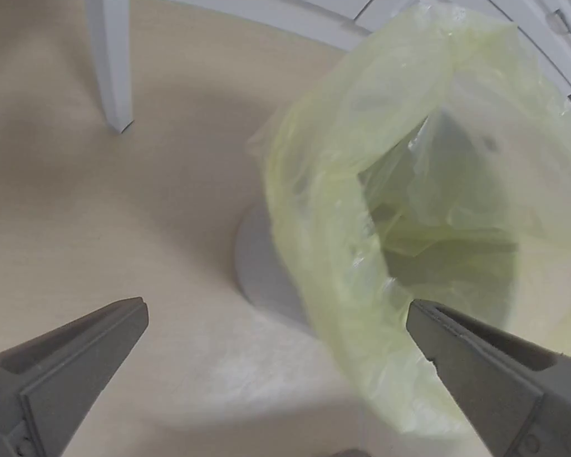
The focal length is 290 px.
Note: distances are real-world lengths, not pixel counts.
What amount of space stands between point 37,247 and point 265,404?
0.330 metres

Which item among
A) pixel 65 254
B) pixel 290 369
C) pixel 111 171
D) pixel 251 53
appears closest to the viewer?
pixel 65 254

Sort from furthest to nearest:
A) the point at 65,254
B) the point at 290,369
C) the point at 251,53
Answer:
1. the point at 251,53
2. the point at 290,369
3. the point at 65,254

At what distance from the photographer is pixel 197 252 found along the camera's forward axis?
1.141ft

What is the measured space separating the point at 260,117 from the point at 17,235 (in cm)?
36.4

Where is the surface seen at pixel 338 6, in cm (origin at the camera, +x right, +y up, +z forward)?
(9.6, 37.8, 39.9)

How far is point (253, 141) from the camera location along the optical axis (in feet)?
1.322

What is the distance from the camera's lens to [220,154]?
0.379m

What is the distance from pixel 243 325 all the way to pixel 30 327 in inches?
9.76

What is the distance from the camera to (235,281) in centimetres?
36.3

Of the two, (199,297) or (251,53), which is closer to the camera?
(199,297)

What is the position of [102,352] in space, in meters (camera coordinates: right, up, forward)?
(-0.050, -0.037, 0.071)

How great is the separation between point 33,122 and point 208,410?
41.5cm

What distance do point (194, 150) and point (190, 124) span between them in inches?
1.53

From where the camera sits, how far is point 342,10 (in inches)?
16.00

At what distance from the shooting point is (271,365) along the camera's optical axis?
0.365m

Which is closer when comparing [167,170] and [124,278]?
[124,278]

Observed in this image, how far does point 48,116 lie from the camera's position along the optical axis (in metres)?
0.282

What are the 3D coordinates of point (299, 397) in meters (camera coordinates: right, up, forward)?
(0.019, -0.228, 0.372)

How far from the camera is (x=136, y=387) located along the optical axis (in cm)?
29.5

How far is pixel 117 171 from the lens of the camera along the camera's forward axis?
1.039 ft

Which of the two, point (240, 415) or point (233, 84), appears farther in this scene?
point (233, 84)

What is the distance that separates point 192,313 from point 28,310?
18.9cm
